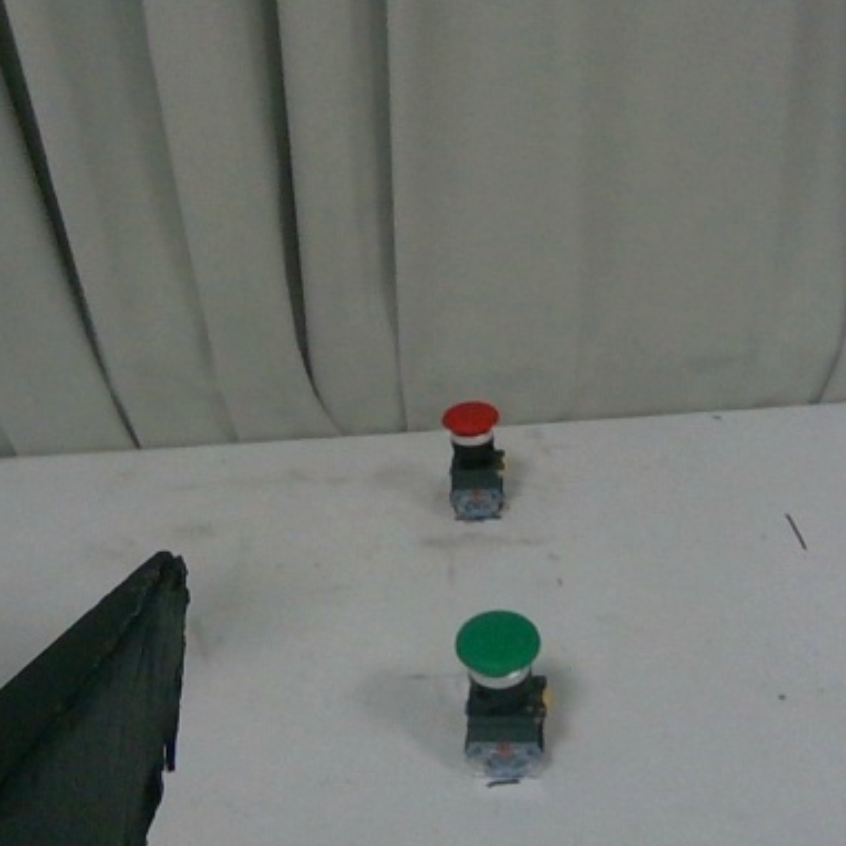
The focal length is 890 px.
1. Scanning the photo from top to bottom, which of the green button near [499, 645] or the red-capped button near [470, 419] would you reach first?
The red-capped button
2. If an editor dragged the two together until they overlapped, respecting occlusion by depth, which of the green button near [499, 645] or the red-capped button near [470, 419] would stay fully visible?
The green button
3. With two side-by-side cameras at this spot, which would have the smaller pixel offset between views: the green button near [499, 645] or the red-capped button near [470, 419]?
The red-capped button
